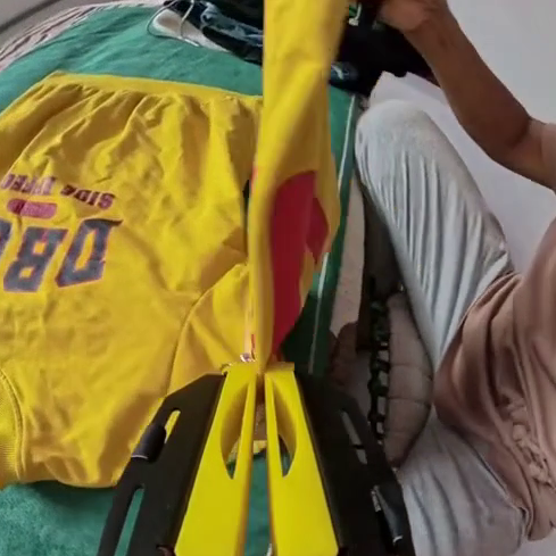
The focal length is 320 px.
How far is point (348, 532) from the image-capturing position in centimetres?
5.5

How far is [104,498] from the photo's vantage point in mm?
212

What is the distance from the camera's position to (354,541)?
0.052 m

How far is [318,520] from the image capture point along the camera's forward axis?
58mm

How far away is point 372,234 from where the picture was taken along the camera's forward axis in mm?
618

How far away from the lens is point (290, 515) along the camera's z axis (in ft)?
0.193

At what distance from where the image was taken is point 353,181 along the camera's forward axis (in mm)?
575

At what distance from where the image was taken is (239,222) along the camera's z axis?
38.3cm

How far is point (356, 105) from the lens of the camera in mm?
697
